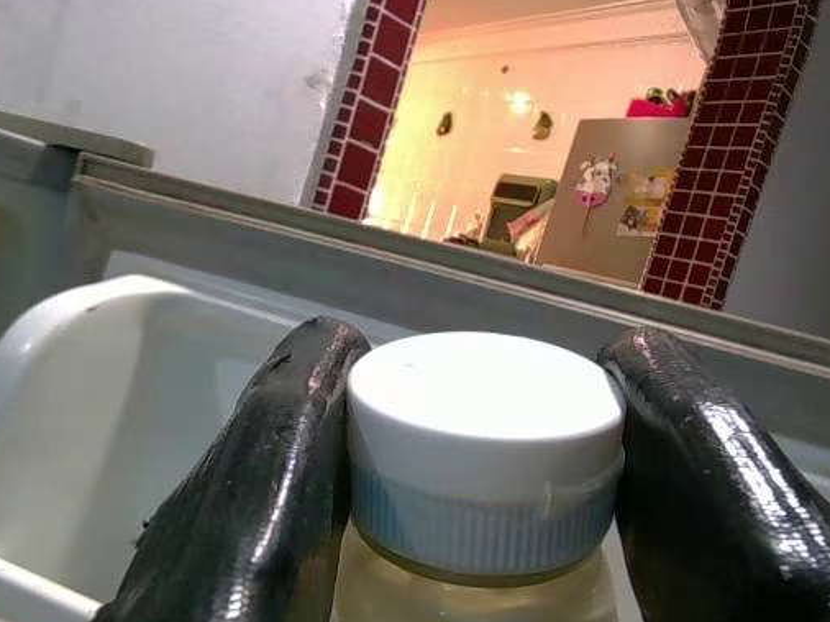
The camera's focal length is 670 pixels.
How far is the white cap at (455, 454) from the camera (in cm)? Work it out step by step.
Real size ≈ 3.1 cm
Edge pixels: (351, 454), (620, 454)
Apparent size = 620 - 351 = 269 px
Depth = focal length × real size / apparent size = 670 × 3.1 / 269 = 7.7 cm
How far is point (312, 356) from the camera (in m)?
0.083
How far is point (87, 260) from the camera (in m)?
0.337
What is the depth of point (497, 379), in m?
0.084
